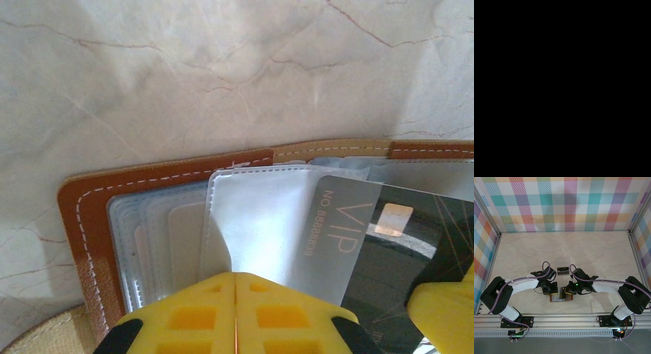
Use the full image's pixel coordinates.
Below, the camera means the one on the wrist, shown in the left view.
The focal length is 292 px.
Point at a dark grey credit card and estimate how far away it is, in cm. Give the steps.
Position in the image: (348, 239)
Edge pixels: (299, 241), (440, 280)
Apparent span = √((440 − 299)² + (280 − 241)²) = 146 px
True span ≈ 4.7 cm
Distance from the camera = focal length × true span ÷ apparent span = 292 × 4.7 ÷ 146 = 9.4 cm
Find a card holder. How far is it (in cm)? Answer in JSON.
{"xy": [82, 213], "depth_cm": 6.9}
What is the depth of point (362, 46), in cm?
8.7
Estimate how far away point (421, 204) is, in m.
0.086
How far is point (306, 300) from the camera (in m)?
0.070
